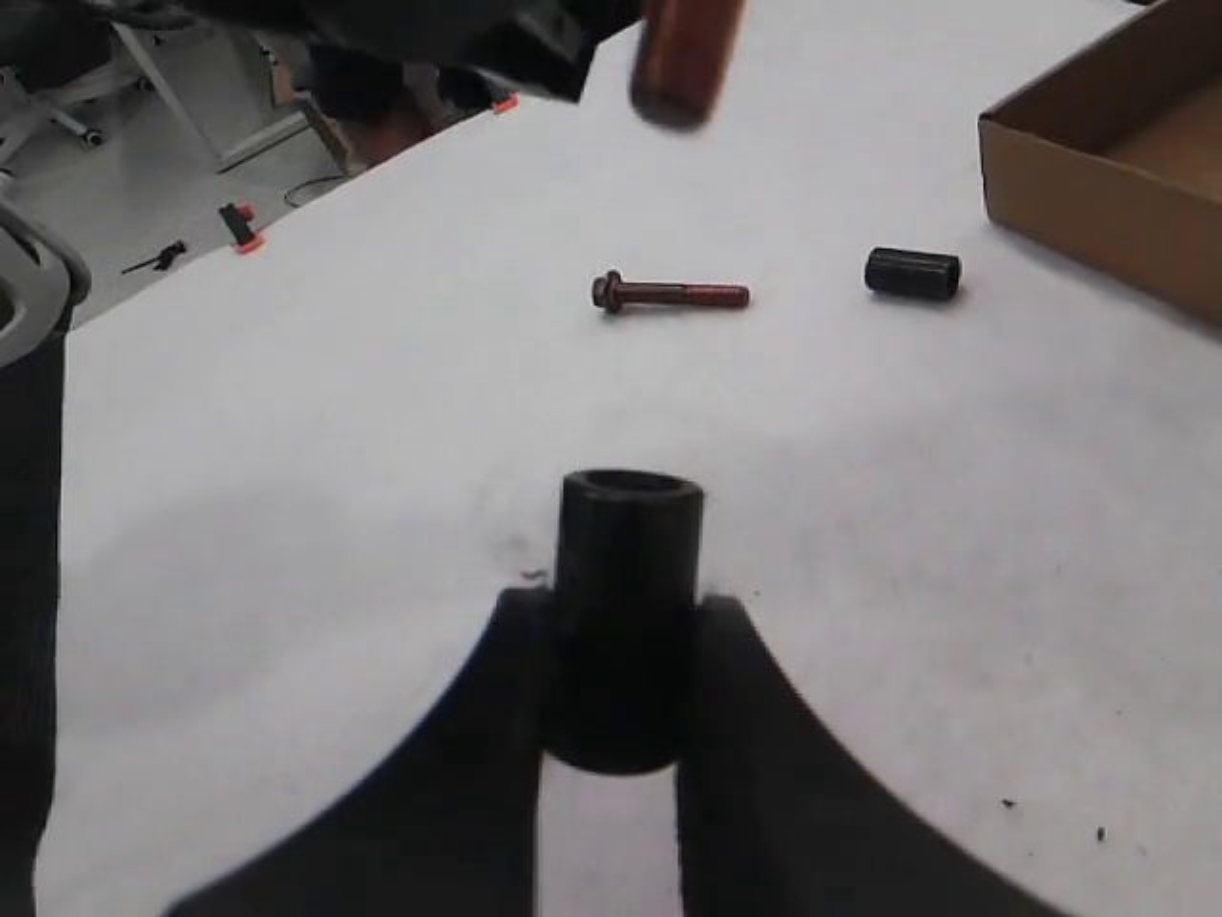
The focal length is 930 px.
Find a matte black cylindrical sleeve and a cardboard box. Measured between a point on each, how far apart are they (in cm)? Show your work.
Matte black cylindrical sleeve: at (631, 575), depth ≈ 10.7 cm
Cardboard box: at (1117, 142), depth ≈ 39.0 cm
Gap in the image plane ≈ 24.3 cm
Depth gap = 39.0 - 10.7 = 28.3 cm
Straight-line distance = √(gap in the image plane² + depth gap²) = √(24.3² + 28.3²) = 37.3 cm
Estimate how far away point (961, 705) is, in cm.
25.8
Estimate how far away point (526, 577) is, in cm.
34.0
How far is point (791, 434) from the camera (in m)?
0.34
